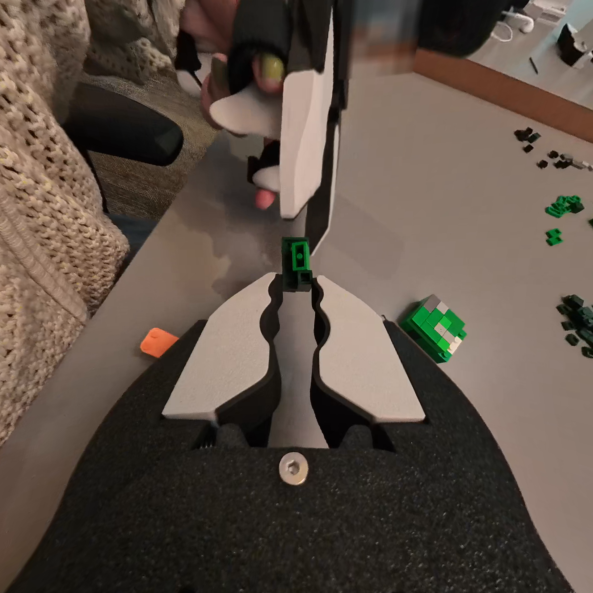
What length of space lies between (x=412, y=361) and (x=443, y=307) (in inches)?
5.36

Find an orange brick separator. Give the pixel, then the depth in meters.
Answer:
(157, 342), 0.152 meters

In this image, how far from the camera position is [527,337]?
213 mm

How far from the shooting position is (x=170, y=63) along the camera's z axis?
203 millimetres

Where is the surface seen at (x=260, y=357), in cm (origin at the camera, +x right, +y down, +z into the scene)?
(-1.1, 1.9, 7.9)

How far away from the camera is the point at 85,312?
0.183 metres

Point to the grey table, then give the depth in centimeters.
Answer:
[417, 208], 24.7 centimeters

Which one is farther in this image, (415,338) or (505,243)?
(505,243)

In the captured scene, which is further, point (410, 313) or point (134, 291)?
point (410, 313)

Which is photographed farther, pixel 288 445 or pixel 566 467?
pixel 566 467

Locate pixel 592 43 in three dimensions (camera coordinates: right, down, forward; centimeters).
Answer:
(41.0, -35.0, 34.4)

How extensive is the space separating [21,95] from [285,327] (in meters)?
0.173

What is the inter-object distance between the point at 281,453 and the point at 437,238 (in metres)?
0.247

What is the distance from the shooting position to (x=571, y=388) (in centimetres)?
20.2

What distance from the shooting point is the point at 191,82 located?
159 mm

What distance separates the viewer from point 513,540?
0.144 ft

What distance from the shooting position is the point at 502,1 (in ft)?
0.403

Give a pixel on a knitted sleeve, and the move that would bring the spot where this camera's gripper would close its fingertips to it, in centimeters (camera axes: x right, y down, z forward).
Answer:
[41, 224], offset (-13.6, -2.9, -1.1)

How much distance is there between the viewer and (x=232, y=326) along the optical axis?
9.0cm

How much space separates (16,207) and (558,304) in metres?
0.393
